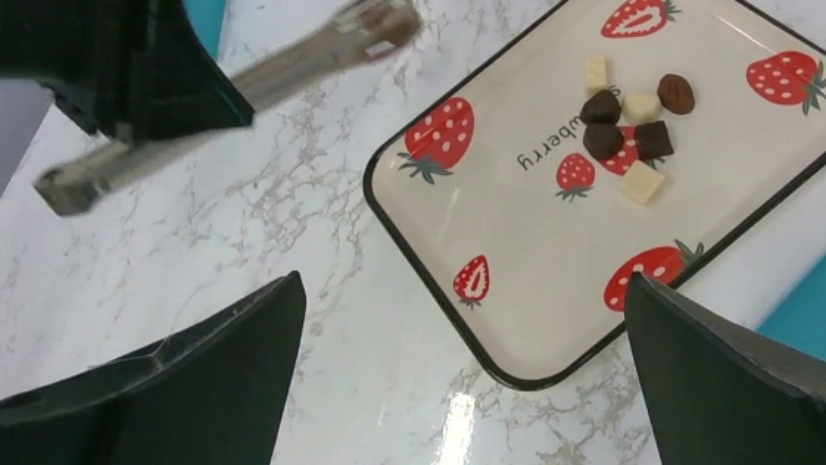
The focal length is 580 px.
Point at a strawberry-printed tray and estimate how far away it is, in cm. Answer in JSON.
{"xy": [486, 296], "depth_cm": 45.7}
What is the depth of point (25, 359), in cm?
58.9
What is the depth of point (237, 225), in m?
0.570
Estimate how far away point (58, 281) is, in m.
0.619
